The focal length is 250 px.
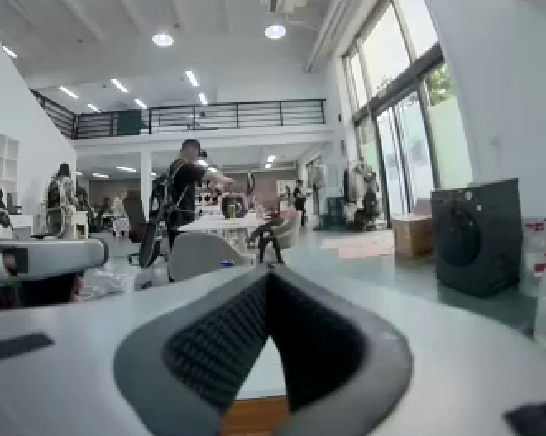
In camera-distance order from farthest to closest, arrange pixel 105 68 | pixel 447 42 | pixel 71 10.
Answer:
pixel 105 68, pixel 71 10, pixel 447 42

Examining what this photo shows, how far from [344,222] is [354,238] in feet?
5.052

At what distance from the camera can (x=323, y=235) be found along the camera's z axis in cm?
534.7

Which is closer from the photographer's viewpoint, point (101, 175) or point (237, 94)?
point (237, 94)

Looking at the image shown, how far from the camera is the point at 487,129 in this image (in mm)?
2004

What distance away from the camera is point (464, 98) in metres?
2.177

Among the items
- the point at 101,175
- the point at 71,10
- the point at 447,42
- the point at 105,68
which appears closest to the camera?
the point at 447,42

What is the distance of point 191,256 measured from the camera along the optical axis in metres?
1.266

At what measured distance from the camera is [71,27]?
4383 millimetres

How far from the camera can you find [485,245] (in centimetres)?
157.6

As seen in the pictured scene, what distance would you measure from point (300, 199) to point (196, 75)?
14.776 ft

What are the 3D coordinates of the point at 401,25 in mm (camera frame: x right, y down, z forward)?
(2270, -3121, 3094)

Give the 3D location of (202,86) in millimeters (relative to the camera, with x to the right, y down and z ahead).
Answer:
(-2001, -3538, 6068)

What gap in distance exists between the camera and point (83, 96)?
19.412 feet

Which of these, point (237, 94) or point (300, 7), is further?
point (237, 94)

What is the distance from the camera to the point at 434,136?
3.263 metres

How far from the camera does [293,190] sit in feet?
21.310

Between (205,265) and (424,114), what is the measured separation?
3.808 metres

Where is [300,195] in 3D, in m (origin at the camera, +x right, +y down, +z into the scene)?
(0.702, -0.558, 6.456)

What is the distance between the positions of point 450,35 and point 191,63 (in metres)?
6.115

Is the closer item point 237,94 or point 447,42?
point 447,42

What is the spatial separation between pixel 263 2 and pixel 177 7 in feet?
7.362

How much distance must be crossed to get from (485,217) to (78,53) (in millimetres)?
9525
